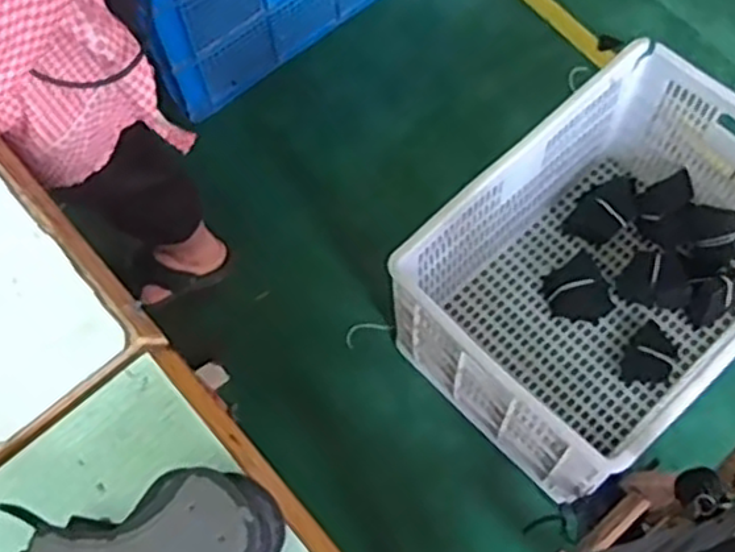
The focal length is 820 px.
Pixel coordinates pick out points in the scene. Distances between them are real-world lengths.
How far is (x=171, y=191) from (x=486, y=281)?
0.521 meters

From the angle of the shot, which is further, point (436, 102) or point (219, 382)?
point (436, 102)

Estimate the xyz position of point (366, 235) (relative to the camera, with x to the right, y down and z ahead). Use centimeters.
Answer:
(-0.1, -7.1, 141.7)

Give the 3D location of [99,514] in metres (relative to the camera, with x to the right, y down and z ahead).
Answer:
(-0.182, 0.162, 0.565)

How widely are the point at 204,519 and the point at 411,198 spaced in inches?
39.82

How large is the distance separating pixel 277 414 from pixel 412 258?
352 millimetres

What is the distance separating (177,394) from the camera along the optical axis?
595mm

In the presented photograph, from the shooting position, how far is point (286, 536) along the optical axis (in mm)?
549

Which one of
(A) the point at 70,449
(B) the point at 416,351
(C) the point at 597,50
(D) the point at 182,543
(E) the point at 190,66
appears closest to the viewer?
(D) the point at 182,543

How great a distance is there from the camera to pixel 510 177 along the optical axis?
48.62 inches

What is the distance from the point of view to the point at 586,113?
1.281 meters

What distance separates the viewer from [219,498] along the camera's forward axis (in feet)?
1.668

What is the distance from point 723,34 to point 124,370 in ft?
4.702

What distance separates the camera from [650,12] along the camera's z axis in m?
1.638

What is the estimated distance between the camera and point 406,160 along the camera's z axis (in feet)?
4.921

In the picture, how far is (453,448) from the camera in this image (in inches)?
50.80

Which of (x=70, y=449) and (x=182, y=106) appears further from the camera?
(x=182, y=106)

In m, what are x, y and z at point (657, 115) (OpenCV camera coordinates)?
(0.487, -0.269, 1.358)

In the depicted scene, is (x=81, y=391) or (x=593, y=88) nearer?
(x=81, y=391)

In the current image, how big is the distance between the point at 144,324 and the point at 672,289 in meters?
0.978

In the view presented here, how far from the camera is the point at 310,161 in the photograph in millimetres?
1491

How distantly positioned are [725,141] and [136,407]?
103.5cm

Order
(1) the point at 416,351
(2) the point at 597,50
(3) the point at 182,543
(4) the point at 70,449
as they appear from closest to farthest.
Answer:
(3) the point at 182,543
(4) the point at 70,449
(1) the point at 416,351
(2) the point at 597,50
